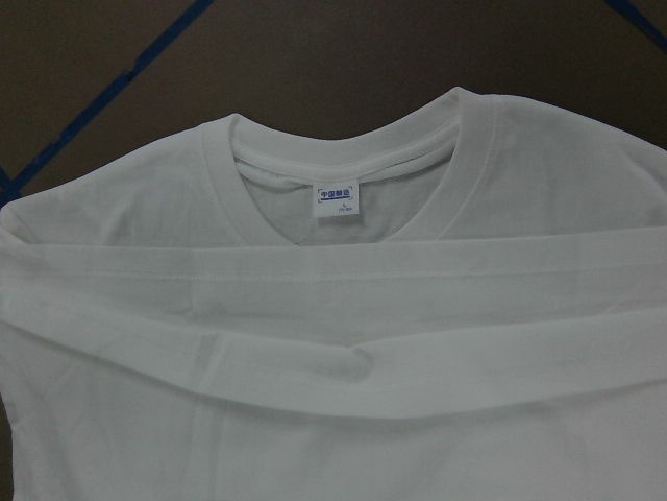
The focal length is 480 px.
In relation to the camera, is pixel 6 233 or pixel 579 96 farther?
pixel 6 233

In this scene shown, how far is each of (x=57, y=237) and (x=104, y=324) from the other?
73mm

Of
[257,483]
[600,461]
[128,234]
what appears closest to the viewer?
[600,461]

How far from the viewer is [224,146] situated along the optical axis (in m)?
0.330

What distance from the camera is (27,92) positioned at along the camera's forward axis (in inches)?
14.10

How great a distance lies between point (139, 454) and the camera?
329 mm

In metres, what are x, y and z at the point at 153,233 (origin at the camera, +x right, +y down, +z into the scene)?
(-0.125, -0.011, 0.333)

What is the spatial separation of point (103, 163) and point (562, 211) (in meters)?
0.311

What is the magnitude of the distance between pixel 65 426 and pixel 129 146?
20.4 cm

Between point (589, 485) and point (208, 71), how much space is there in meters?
0.357

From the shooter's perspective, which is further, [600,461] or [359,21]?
[359,21]

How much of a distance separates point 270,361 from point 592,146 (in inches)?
9.54

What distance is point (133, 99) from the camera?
0.343 metres

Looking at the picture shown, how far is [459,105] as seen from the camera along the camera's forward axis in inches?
11.99

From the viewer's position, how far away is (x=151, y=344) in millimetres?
332

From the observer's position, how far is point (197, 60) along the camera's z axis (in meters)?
0.337

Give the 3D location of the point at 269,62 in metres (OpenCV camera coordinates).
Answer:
(-0.045, -0.127, 0.329)

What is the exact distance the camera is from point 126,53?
34.5 cm

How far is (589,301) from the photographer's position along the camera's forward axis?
0.287 meters

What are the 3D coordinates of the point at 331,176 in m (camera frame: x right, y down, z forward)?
(-0.002, -0.047, 0.317)

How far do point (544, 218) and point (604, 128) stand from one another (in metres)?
0.065

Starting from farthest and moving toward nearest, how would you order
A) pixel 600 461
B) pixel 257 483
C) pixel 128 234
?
pixel 128 234 > pixel 257 483 > pixel 600 461

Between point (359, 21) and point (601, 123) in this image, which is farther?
point (359, 21)
